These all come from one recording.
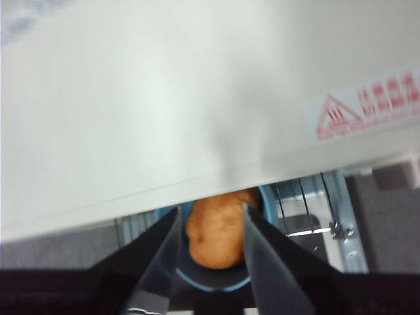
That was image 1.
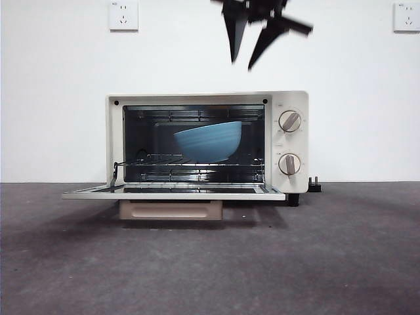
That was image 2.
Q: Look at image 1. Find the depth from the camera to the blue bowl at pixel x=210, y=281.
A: 0.25 m
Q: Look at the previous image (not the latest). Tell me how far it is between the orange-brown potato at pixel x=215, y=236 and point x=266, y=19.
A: 0.17 m
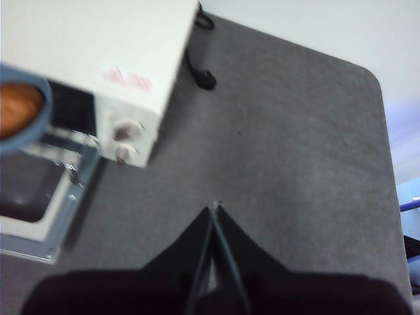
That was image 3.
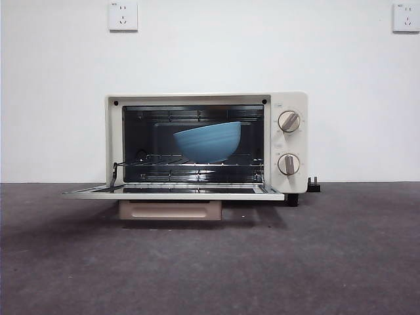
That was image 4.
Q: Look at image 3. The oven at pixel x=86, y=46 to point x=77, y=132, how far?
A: 0.16 m
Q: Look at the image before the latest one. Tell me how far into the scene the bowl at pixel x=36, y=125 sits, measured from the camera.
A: 0.32 m
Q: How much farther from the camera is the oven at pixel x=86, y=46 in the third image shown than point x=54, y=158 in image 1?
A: 0.06 m
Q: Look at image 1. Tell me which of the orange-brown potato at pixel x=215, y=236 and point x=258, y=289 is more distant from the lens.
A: The orange-brown potato at pixel x=215, y=236
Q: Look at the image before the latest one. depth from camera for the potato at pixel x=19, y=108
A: 0.32 m
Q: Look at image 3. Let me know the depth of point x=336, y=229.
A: 0.56 m
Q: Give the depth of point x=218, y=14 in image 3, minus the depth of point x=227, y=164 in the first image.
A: 0.50 m
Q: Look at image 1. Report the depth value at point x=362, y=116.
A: 0.15 m
